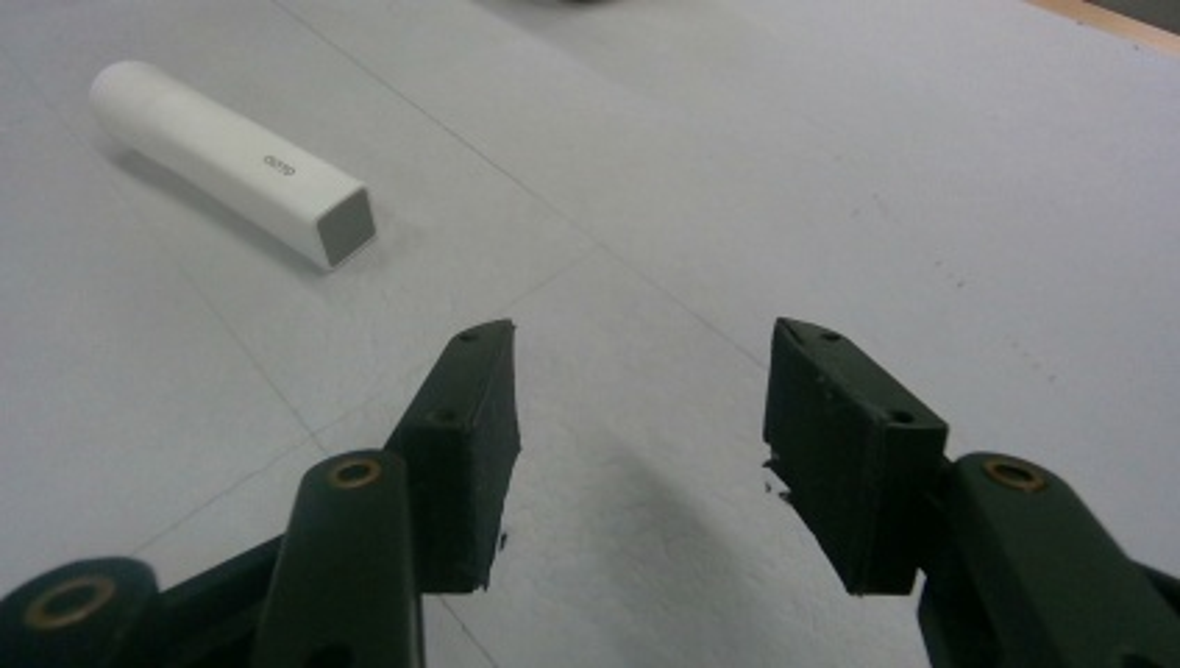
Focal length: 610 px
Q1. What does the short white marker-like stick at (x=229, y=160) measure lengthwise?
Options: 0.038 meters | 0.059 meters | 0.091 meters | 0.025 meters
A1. 0.091 meters

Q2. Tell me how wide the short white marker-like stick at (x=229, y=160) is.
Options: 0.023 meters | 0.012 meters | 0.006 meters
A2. 0.023 meters

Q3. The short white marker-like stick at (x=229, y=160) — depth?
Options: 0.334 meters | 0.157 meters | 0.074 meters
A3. 0.157 meters

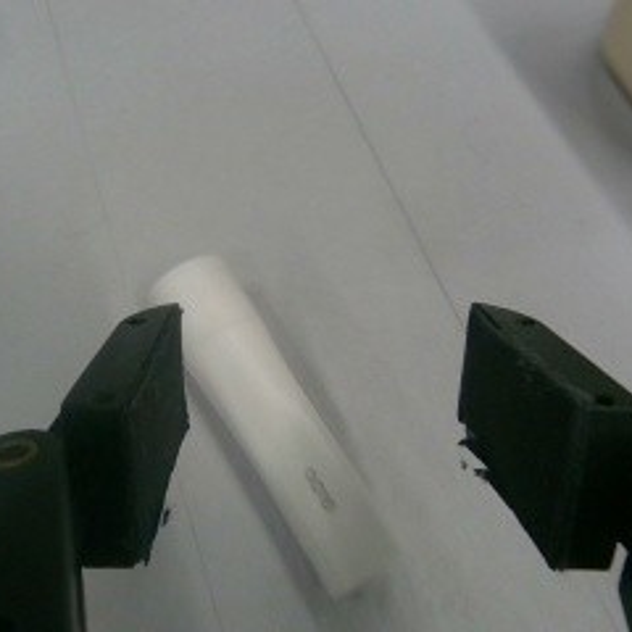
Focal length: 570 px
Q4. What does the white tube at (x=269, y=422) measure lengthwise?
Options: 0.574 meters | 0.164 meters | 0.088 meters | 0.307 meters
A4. 0.088 meters

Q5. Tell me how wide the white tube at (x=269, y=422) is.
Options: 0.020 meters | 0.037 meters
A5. 0.020 meters

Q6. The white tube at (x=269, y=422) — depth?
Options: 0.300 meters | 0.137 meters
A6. 0.137 meters

